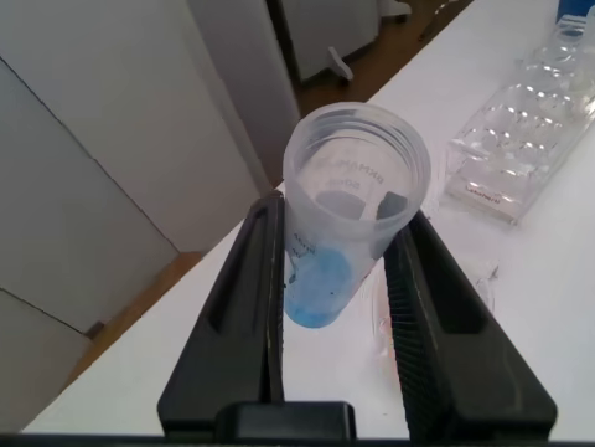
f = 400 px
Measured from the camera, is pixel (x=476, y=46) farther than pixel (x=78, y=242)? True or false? False
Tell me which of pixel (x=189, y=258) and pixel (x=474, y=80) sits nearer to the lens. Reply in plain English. Of the two, pixel (x=189, y=258) and pixel (x=474, y=80), the one nearest the camera is pixel (x=474, y=80).
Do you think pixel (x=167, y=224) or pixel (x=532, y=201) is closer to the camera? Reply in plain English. Comparing how far pixel (x=167, y=224) and pixel (x=532, y=201) are from the camera, the nearer is pixel (x=532, y=201).
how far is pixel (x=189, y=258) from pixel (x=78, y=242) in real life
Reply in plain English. Between pixel (x=78, y=242) and pixel (x=189, y=258), the distance is 14.7 inches.
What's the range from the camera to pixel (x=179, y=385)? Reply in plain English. The image puts pixel (x=179, y=385) at a depth of 2.7 inches.
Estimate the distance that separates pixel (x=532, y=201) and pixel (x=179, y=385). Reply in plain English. The 3D distance between pixel (x=532, y=201) and pixel (x=179, y=385) comes to 17.1 inches.
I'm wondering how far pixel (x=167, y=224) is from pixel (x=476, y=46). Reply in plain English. The 3D distance between pixel (x=476, y=46) and pixel (x=167, y=224) comes to 39.9 inches.
